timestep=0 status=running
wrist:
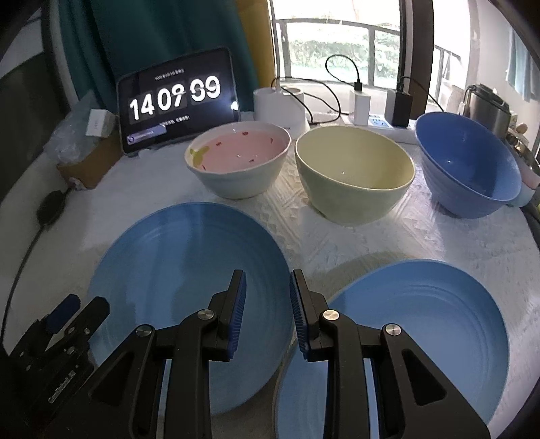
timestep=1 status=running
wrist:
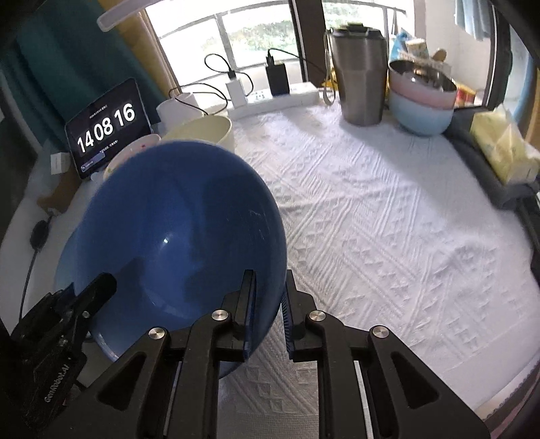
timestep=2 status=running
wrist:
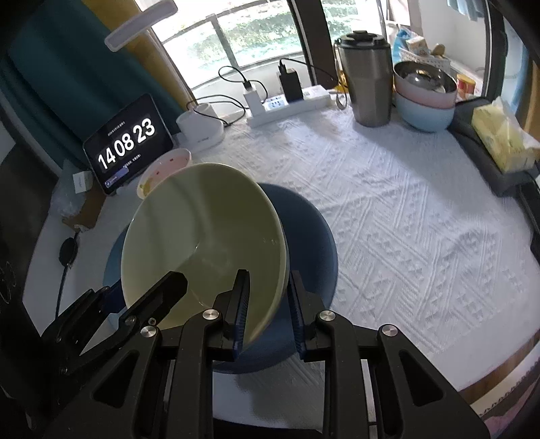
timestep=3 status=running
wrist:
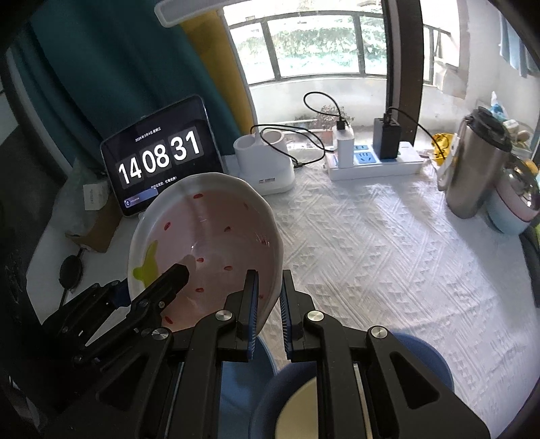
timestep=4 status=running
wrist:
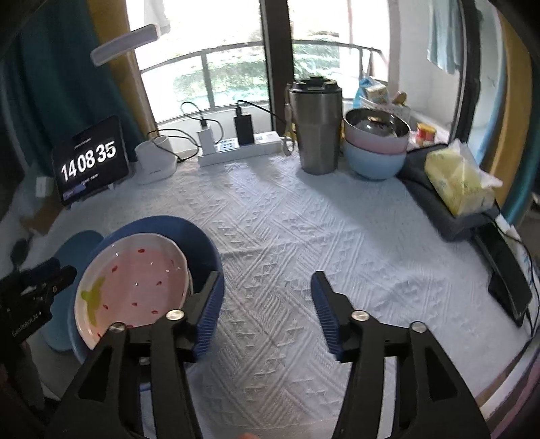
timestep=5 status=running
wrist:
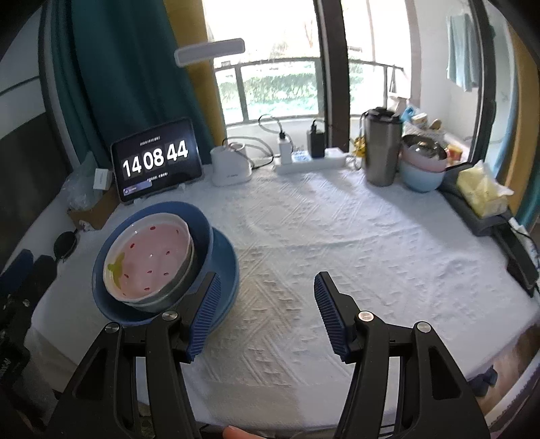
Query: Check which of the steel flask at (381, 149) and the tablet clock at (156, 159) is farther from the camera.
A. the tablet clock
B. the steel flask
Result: A
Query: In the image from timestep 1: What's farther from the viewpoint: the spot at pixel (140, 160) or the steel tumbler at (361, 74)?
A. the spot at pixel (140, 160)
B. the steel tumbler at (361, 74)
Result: B
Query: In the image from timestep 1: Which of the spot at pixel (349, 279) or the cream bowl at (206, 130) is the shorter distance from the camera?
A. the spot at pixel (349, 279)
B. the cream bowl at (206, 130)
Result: A
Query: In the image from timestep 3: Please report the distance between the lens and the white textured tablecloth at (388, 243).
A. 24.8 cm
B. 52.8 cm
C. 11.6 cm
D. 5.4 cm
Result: A
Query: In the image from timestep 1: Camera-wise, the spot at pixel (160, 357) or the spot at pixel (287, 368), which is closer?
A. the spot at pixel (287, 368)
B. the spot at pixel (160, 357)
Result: B
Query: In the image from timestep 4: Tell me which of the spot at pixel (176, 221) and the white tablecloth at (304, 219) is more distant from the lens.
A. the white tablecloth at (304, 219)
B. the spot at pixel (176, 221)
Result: A
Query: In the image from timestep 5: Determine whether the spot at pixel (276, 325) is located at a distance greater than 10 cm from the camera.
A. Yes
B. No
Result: A
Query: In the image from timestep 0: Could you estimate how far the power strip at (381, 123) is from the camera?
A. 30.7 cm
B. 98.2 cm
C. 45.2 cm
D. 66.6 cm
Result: A
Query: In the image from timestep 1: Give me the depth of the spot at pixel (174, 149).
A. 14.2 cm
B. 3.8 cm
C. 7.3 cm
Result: A
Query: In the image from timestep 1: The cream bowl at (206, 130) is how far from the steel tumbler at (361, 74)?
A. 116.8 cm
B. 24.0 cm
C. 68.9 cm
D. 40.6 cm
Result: B
